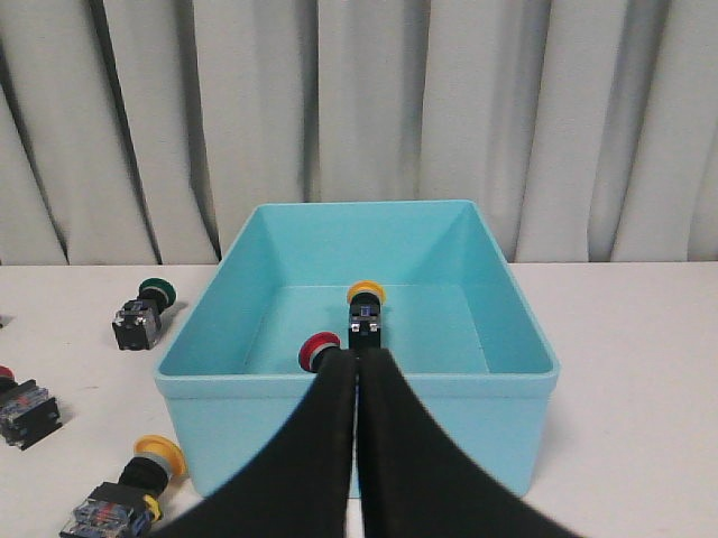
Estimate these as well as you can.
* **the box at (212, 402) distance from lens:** 330 millimetres
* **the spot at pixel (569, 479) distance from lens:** 382 millimetres
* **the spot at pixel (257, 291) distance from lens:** 560 millimetres
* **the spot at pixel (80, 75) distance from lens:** 593 millimetres
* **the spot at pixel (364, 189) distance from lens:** 648 millimetres
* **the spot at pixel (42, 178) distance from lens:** 673 millimetres
